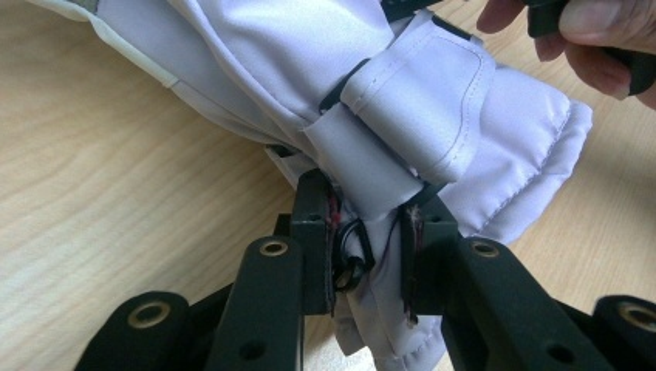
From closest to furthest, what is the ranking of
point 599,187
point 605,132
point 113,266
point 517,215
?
point 517,215 → point 113,266 → point 599,187 → point 605,132

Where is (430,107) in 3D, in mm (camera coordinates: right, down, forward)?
(24, -18, 78)

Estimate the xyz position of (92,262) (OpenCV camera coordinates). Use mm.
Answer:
(-87, 29, 123)

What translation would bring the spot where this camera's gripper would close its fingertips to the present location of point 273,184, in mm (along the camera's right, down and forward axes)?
(-36, -7, 45)

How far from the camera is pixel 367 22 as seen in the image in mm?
87

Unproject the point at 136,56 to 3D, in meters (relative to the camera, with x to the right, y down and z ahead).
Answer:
(-0.054, -0.037, 0.095)

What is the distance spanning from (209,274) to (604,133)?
0.988ft

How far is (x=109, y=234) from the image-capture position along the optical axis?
0.128m

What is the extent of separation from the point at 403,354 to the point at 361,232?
0.113 ft

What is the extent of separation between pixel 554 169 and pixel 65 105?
193 mm

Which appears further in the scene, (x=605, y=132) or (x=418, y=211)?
(x=605, y=132)

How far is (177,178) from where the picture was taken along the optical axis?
5.72 inches

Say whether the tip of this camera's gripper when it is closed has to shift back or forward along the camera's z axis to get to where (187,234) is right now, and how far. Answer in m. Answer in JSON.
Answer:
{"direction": "forward", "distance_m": 0.024}

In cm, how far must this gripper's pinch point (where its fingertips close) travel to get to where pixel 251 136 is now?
4.3

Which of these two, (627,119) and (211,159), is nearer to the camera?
(211,159)

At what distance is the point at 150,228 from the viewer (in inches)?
5.26

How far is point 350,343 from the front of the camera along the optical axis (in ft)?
0.330

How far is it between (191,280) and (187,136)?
0.066m

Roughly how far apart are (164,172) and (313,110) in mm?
89

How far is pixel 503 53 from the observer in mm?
265

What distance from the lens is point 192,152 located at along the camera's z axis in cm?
15.3

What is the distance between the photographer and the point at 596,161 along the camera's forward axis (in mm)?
240

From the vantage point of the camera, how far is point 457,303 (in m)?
0.072

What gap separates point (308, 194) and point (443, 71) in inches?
1.82

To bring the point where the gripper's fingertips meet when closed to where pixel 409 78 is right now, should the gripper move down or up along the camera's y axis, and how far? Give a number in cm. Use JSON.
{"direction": "up", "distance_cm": 3.2}

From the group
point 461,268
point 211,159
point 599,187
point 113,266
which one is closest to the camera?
point 461,268

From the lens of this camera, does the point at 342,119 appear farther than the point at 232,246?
No
